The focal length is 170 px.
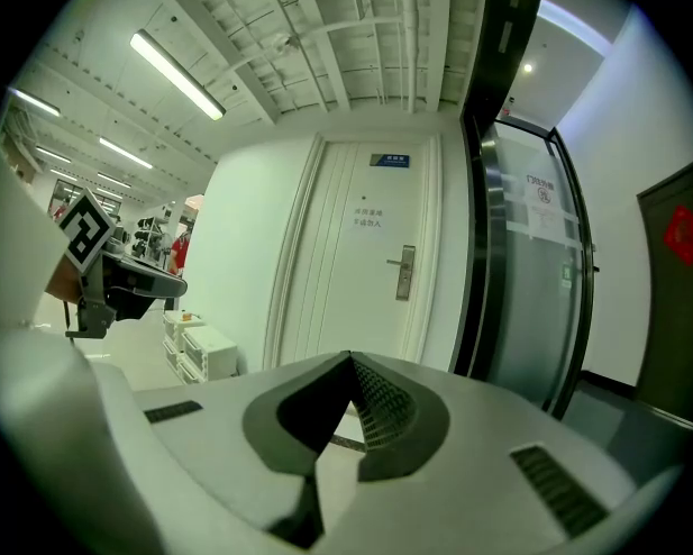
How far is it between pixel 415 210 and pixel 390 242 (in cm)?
27.9

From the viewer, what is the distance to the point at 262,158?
1.408 meters

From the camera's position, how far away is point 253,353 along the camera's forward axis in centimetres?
115.9

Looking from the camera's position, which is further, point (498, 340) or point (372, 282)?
point (372, 282)

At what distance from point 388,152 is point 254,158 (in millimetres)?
1362

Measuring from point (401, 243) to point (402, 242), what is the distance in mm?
10

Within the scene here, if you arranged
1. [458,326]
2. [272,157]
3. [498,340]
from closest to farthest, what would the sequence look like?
[498,340], [458,326], [272,157]

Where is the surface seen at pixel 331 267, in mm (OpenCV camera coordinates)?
(-98, -64, 1133)

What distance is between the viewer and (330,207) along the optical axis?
46.90 inches

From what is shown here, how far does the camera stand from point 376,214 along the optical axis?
43.26 inches

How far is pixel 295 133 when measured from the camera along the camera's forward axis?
135.9cm

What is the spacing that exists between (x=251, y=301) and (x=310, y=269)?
0.541 meters

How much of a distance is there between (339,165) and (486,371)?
5.528ft

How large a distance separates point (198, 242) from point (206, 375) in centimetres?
139.5

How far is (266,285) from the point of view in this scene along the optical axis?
118.3 cm

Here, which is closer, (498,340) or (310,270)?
(498,340)

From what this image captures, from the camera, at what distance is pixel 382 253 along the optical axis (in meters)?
1.061

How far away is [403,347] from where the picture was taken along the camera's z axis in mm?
949

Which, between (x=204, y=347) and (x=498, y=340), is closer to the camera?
(x=498, y=340)

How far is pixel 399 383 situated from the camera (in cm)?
6.9

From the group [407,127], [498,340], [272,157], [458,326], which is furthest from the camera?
[272,157]

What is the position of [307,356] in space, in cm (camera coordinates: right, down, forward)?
(-27.3, 54.9, 110.7)

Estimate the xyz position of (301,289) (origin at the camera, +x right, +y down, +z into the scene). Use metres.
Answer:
(-0.315, 0.083, 1.170)
